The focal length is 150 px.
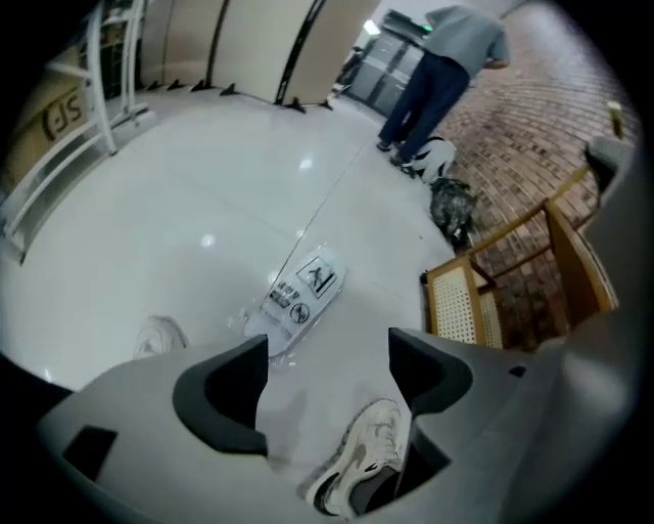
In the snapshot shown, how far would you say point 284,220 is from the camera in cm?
37.9

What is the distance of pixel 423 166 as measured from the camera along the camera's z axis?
98.1 cm

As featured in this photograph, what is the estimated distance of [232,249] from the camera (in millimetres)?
295

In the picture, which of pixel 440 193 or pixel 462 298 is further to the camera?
pixel 440 193

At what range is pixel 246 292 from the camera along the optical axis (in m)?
0.276

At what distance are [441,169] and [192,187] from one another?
1462mm

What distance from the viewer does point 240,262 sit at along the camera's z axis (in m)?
0.293

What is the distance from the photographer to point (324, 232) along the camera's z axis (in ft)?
1.348

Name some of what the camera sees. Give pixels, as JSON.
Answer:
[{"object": "bagged slipper", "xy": [299, 297]}]

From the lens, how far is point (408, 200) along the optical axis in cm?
73.8

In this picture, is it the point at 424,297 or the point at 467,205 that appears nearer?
the point at 424,297

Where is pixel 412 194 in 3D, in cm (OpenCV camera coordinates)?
(48.8, -38.1, 79.3)

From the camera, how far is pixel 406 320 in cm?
40.1

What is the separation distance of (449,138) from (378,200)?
179.1 cm

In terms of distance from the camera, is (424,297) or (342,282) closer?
(342,282)

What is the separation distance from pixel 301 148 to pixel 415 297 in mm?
719

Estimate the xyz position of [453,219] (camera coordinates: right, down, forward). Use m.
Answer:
(0.582, -0.191, 0.591)

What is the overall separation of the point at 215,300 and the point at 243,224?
0.179 m
